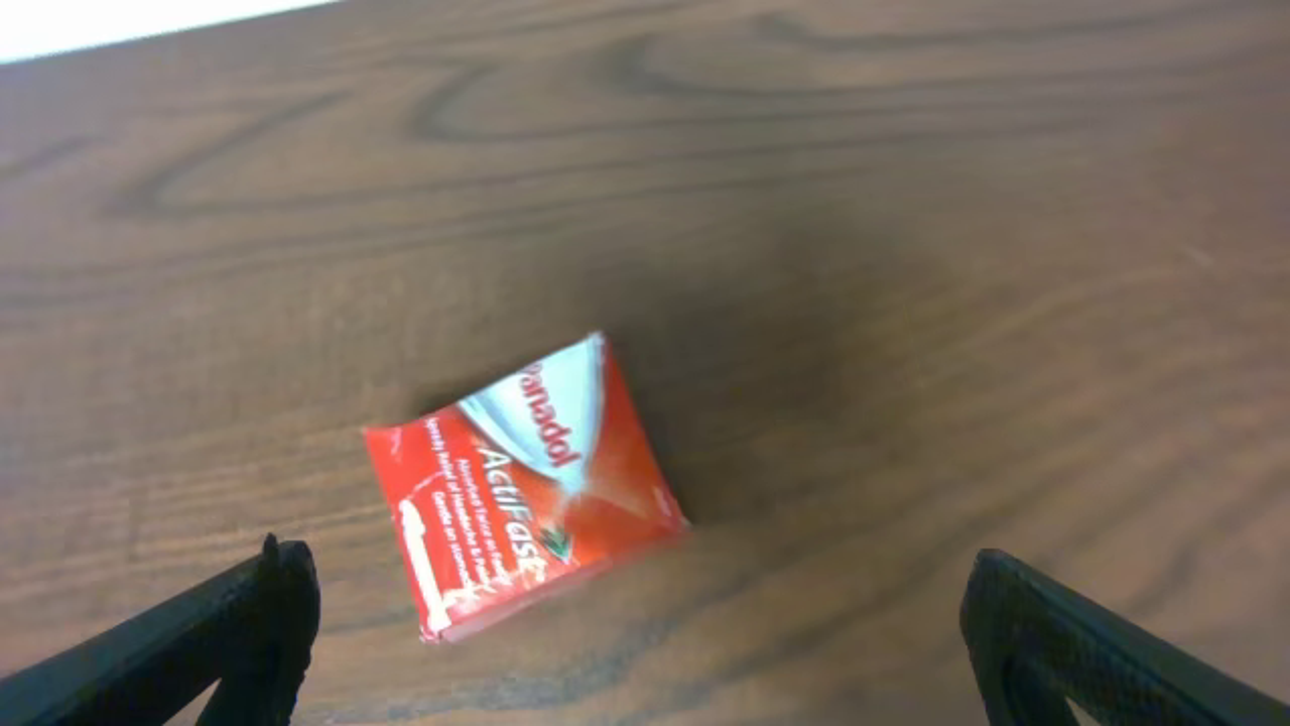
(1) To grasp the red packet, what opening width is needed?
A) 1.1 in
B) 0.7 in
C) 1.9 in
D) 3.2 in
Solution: D)
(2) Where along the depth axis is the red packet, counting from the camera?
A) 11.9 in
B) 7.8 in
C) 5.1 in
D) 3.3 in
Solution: B)
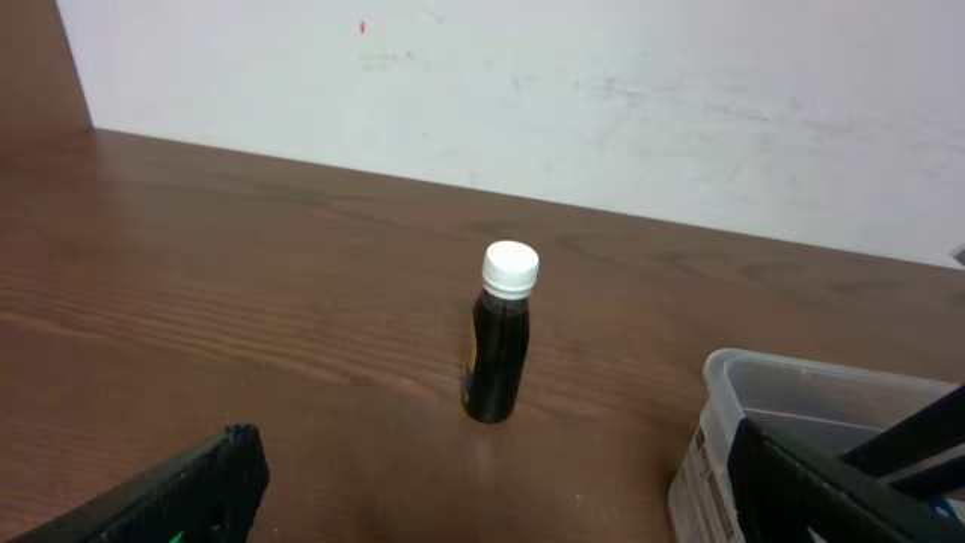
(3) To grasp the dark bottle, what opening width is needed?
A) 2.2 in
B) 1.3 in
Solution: B)
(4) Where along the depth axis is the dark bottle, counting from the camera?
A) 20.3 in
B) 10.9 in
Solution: B)
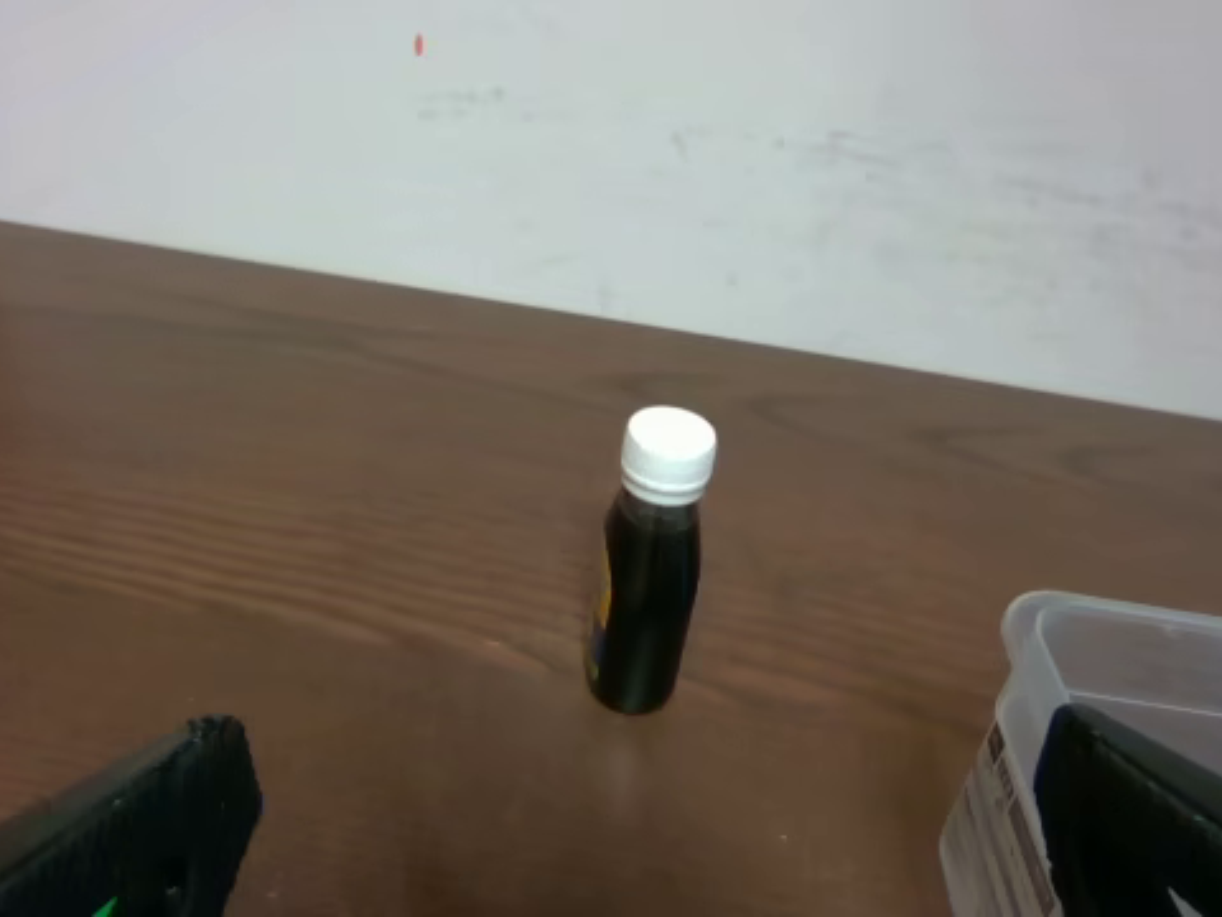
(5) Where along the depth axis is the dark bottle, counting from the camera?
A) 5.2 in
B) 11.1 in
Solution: B)
